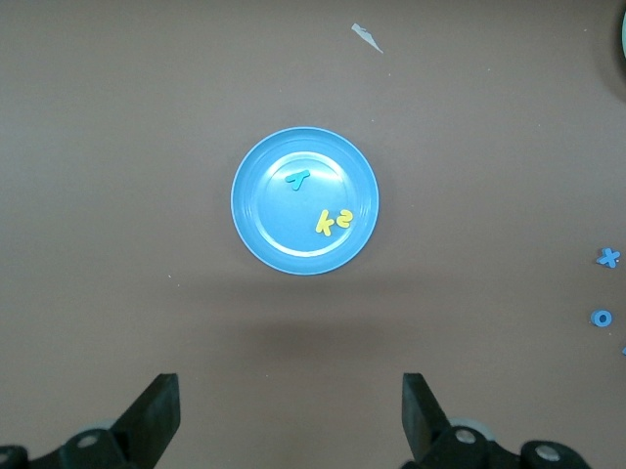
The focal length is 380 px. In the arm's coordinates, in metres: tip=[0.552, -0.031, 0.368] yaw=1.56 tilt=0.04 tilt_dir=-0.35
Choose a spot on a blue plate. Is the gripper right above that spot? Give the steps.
Blue plate: at (305, 190)
Spot straight below the gripper: (312, 249)
Offset right in the picture ~ -0.008 m
Offset up in the picture ~ 0.083 m
Picture right, in the arm's axes = (cos(yaw), sin(yaw)) = (cos(1.56), sin(1.56)) = (0.011, 1.000)
Picture up, in the arm's axes = (-sin(yaw), cos(yaw)) = (-1.000, 0.011)
Move = offset right * picture right + offset up * picture up = -0.008 * (0.011, 1.000) + 0.083 * (-1.000, 0.011) = (-0.083, -0.007) m
Target = tip + move = (0.552, -0.031) + (-0.083, -0.007) = (0.469, -0.038) m
Distance to move = sqrt((-0.083)**2 + (-0.007)**2) = 0.083 m
Lined up (within 0.02 m)? 0.083 >= 0.02, so no
